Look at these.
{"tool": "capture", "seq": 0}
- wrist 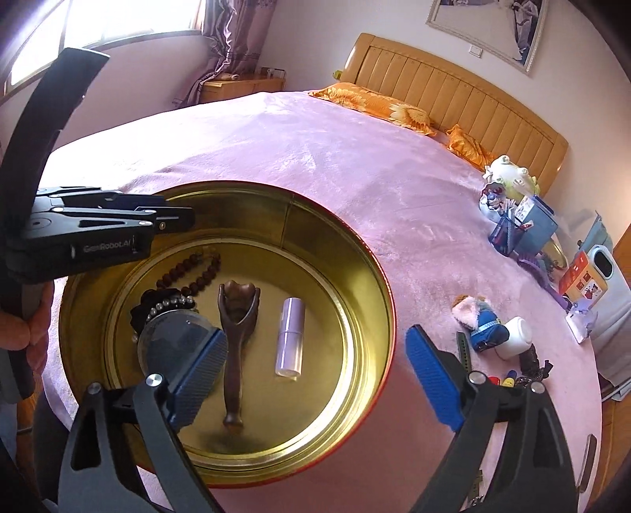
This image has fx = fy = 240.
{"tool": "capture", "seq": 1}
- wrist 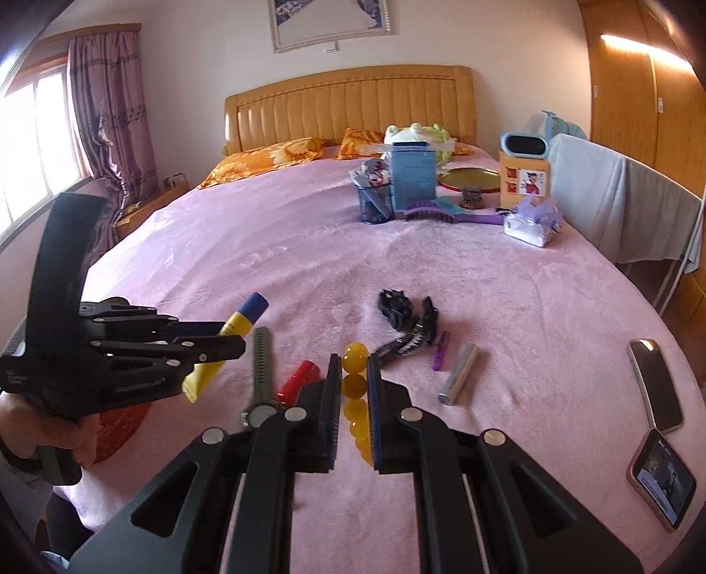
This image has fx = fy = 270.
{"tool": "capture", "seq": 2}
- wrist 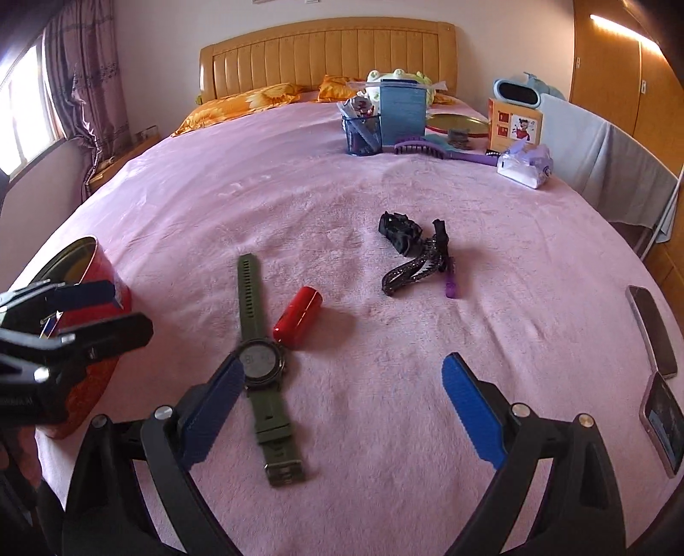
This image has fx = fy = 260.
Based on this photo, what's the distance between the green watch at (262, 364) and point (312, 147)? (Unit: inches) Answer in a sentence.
They're about 21.4 inches apart.
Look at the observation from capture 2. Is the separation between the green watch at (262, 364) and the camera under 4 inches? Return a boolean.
False
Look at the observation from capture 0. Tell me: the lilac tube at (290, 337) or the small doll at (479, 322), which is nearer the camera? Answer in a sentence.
The lilac tube sits closer.
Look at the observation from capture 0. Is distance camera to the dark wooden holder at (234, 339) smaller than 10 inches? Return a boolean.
True
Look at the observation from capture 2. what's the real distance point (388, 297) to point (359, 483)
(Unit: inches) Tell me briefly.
Looks like 6.7 inches.
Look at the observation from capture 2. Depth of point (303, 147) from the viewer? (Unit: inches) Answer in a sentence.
It's about 22.2 inches away.
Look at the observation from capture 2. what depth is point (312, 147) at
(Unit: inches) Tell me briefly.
22.3 inches from the camera.
